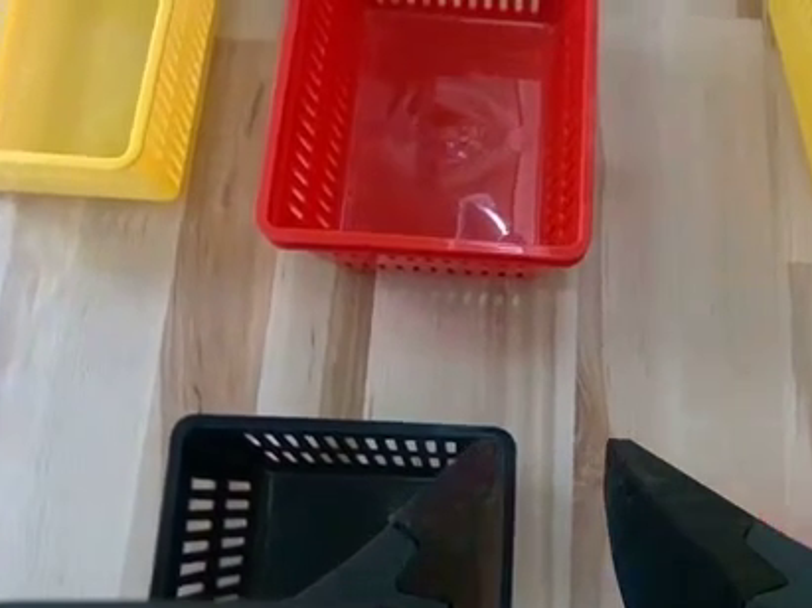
To point right at the yellow basket near (34, 91), I need to shift 22.8 centimeters left and 7.3 centimeters up.
The depth of the red basket near (429, 154) is 29.3 centimeters.
For alignment with the red basket near (429, 154), the direction of travel is left.
In camera coordinates, the yellow basket near (34, 91) has a depth of 29.3 centimeters.
